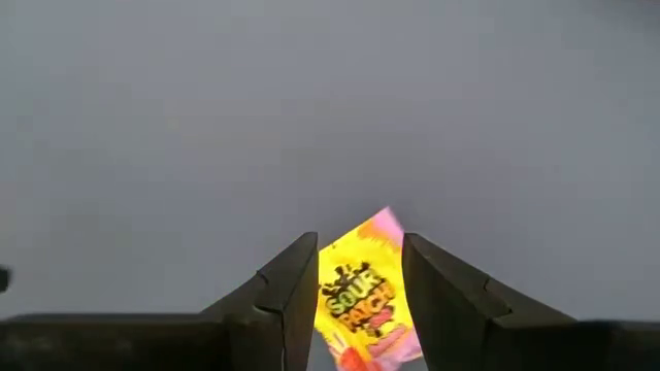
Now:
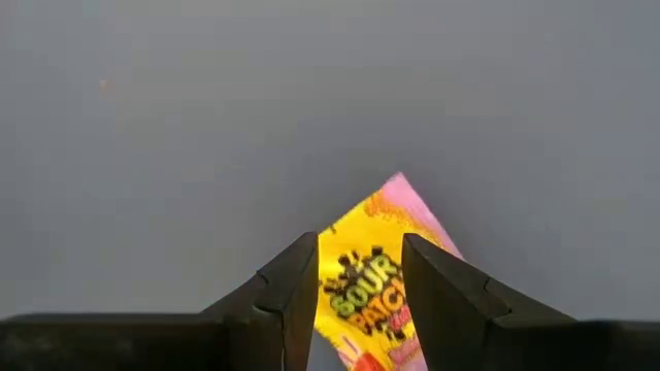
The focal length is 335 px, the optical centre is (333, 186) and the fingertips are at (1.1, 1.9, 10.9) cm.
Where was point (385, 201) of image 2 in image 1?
[374, 228]
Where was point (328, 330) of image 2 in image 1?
[322, 327]
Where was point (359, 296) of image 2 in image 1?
[348, 299]
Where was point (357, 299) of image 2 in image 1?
[347, 301]
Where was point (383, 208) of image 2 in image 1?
[372, 233]
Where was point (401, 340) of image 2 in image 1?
[379, 337]
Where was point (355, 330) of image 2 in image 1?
[343, 327]
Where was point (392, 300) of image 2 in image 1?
[373, 304]
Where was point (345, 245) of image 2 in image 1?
[341, 259]
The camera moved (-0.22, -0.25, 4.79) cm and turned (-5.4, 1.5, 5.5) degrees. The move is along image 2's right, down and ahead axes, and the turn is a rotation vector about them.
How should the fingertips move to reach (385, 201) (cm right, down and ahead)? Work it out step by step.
Same point in image 1: (374, 228)
Lens distortion: small
Without the rotation = (374, 228) rotated by (5.4, -1.5, -5.5) degrees = (367, 193)
Shift in x = 367 - 385 = -18 px
Pixels from centre = 367 - 333 = 34 px
Depth = (focal length * move right - pixels from centre * move ahead) / shift = (335 * (-0.22) - 34 * 4.79) / (-18) = (-73.7 - 162.86) / (-18) = -236.56 / (-18) = 13.1 cm
Right of the camera = (x - centre x) * depth / focal length = (385 - 333) * 13.1 / 335 = 2.0 cm
Down from the camera = (y - centre y) * depth / focal length = (201 - 186) * 13.1 / 335 = 0.6 cm
Offset = (right, down, depth) - fingertips = (2.0, 0.6, 13.1) - (1.1, 1.9, 10.9) = (0.9, -1.3, 2.2) cm
Would closing now pinch that exact spot? no
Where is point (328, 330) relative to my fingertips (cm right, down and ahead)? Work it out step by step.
Same point in image 1: (322, 327)
Lens distortion: small
Without the rotation = (322, 327) rotated by (5.4, -1.5, -5.5) degrees = (325, 292)
Shift in y = 292 - 330 = -38 px
Pixels from centre = 292 - 186 = 106 px
Depth = (focal length * move down - pixels from centre * move ahead) / shift = (335 * (-0.25) - 106 * 4.79) / (-38) = (-83.75 - 507.74) / (-38) = -591.49 / (-38) = 15.6 cm
Right of the camera = (x - centre x) * depth / focal length = (328 - 333) * 15.6 / 335 = -0.2 cm
Down from the camera = (y - centre y) * depth / focal length = (330 - 186) * 15.6 / 335 = 6.7 cm
Offset = (right, down, depth) - fingertips = (-0.2, 6.7, 15.6) - (1.1, 1.9, 10.9) = (-1.3, 4.8, 4.7) cm
Would closing now pinch that exact spot? no
